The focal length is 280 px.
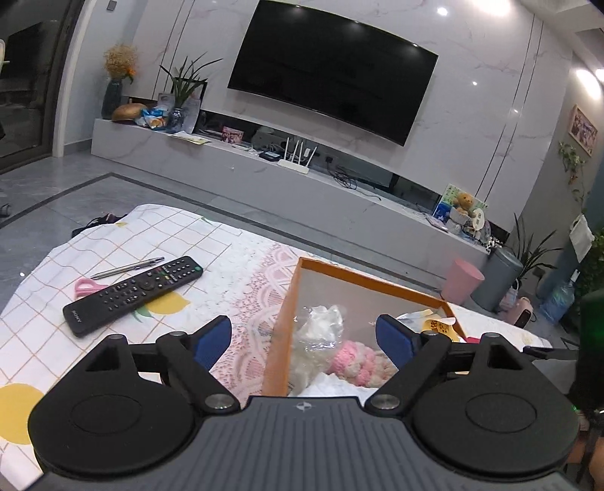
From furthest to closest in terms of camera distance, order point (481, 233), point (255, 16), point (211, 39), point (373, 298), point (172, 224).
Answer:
point (481, 233) > point (211, 39) > point (255, 16) > point (172, 224) > point (373, 298)

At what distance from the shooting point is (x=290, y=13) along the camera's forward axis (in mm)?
1274

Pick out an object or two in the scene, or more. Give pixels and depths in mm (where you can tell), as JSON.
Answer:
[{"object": "black remote", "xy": [132, 292], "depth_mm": 311}, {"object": "orange-rimmed box", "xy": [368, 281], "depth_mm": 334}, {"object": "pen", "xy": [128, 267], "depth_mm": 359}, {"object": "crumpled clear plastic bag", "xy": [321, 324]}]

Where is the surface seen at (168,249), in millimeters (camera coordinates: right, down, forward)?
(-225, -8, 436)

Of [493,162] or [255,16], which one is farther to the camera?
[493,162]

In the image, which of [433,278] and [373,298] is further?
[433,278]

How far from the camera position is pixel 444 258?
171.3cm

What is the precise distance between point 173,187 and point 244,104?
0.723 meters

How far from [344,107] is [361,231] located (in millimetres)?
772

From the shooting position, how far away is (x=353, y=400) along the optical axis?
0.061 metres

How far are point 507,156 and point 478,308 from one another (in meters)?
1.117

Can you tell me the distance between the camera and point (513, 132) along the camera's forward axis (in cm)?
147.4

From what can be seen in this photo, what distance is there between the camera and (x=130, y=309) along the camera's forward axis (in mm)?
299

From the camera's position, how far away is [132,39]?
4.783 feet

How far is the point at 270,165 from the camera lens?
159.7 centimetres

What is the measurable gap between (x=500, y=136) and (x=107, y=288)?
2232 millimetres

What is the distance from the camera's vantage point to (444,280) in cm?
175.6

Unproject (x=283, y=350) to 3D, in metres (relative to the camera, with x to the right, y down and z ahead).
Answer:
(-0.015, 0.075, 0.211)
